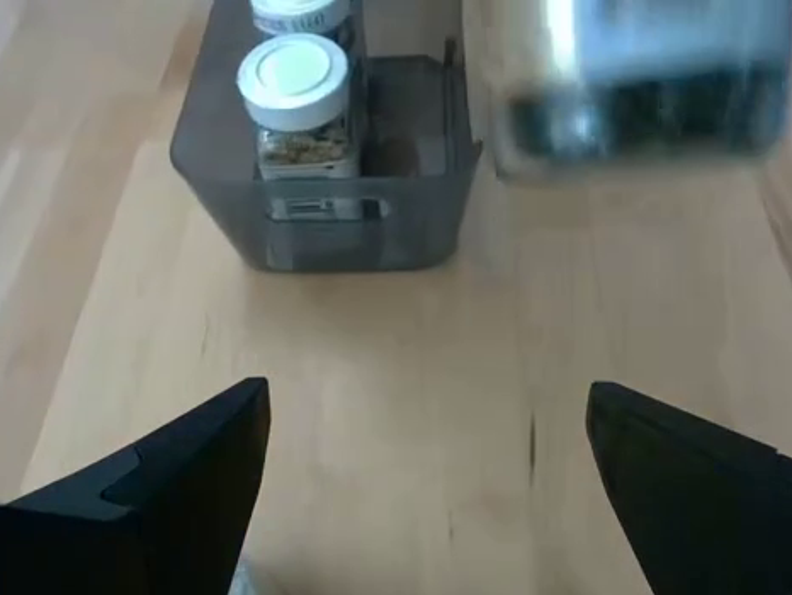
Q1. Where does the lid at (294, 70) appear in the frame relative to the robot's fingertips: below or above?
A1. above

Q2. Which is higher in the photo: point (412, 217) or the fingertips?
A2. point (412, 217)

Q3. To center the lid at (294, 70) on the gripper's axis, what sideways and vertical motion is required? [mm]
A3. 39 millimetres left and 71 millimetres up

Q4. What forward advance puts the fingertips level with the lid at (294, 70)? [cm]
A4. 14.0 centimetres

